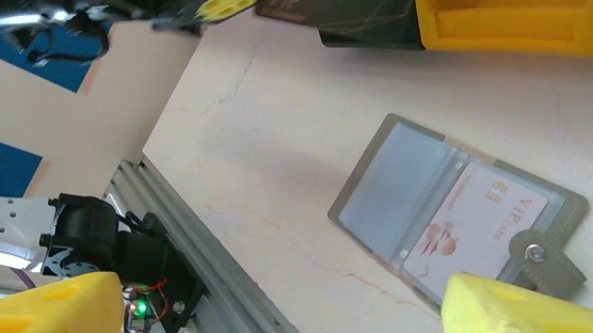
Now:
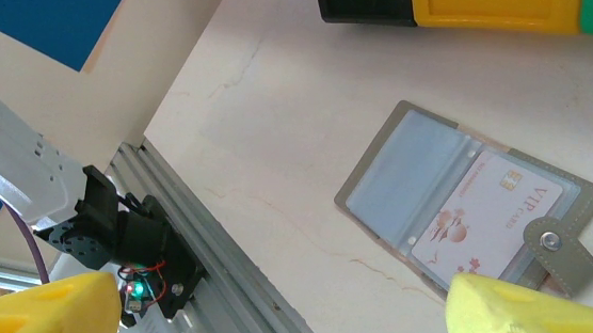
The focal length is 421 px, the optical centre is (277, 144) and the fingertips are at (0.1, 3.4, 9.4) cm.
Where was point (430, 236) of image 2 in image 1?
[421, 249]
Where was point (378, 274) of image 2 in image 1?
[372, 288]
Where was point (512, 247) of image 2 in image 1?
[500, 259]
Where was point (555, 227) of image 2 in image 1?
[539, 240]
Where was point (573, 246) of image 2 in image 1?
[557, 257]
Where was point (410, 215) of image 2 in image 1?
[401, 228]
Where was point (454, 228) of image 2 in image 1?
[444, 241]
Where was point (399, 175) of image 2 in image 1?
[389, 188]
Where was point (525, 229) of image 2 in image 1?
[510, 242]
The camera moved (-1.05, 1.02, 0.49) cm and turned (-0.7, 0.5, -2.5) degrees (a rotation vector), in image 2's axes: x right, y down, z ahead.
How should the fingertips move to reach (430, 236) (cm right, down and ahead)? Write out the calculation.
Same point in image 1: (421, 249)
Lens distortion: small
Without the rotation = (421, 249) rotated by (0.7, -0.5, 2.5) degrees = (412, 249)
Shift in x = 412 - 430 = -18 px
Pixels from centre = 412 - 277 = 135 px
Depth = (focal length * move right - pixels from centre * move ahead) / shift = (421 * (-1.05) - 135 * 0.49) / (-18) = (-442.05 - 66.15) / (-18) = -508.2 / (-18) = 28.2 cm
Right of the camera = (x - centre x) * depth / focal length = (430 - 277) * 28.2 / 421 = 10.2 cm
Down from the camera = (y - centre y) * depth / focal length = (236 - 144) * 28.2 / 421 = 6.2 cm
From the fingertips = (right, down, depth) - fingertips = (10.2, 6.2, 28.2) - (0.1, 3.4, 9.4) = (10.1, 2.8, 18.8) cm
Between the fingers? no
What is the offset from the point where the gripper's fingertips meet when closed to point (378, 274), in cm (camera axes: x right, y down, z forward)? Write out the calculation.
Same point in image 1: (372, 288)
Lens distortion: small
Without the rotation = (372, 288) rotated by (0.7, -0.5, 2.5) degrees = (362, 286)
Shift in x = 362 - 378 = -16 px
Pixels from centre = 362 - 277 = 85 px
Depth = (focal length * move right - pixels from centre * move ahead) / shift = (421 * (-1.05) - 85 * 0.49) / (-16) = (-442.05 - 41.65) / (-16) = -483.7 / (-16) = 30.2 cm
Right of the camera = (x - centre x) * depth / focal length = (378 - 277) * 30.2 / 421 = 7.2 cm
Down from the camera = (y - centre y) * depth / focal length = (274 - 144) * 30.2 / 421 = 9.3 cm
From the fingertips = (right, down, depth) - fingertips = (7.2, 9.3, 30.2) - (0.1, 3.4, 9.4) = (7.1, 5.9, 20.8) cm
Between the fingers? no
